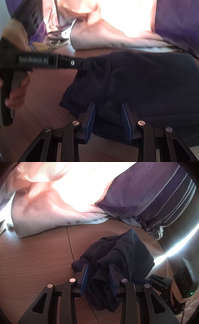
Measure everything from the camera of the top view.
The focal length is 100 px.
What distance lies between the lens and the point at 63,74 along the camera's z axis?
26.8 centimetres

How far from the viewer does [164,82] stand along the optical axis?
13.1 centimetres

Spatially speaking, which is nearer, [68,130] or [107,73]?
[68,130]

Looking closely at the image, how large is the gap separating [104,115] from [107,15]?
11.94 inches

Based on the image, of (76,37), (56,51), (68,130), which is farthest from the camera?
(56,51)

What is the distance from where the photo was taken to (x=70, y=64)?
127 mm

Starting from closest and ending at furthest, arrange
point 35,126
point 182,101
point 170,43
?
point 182,101 → point 35,126 → point 170,43

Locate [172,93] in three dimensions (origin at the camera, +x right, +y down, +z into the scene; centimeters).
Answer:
(11.9, 2.1, 12.1)

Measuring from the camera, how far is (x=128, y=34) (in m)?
0.292

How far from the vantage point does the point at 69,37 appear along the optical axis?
1.453 feet

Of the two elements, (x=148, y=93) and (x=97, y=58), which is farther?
(x=97, y=58)

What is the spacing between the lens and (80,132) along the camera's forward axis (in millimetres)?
71

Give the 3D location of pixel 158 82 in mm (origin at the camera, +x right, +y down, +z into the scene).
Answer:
(95, 3, 135)

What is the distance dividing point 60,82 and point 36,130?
145 millimetres

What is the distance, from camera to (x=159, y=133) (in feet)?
0.200

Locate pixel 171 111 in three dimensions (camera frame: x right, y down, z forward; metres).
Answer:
(0.107, 0.047, 0.109)

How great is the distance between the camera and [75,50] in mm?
350

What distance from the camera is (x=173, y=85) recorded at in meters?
0.124

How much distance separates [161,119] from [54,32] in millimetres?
574

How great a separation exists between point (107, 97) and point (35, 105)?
0.672ft

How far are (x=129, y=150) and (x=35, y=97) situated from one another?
0.870ft

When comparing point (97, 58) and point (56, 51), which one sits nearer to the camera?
point (97, 58)

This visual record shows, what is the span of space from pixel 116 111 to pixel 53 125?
136 mm
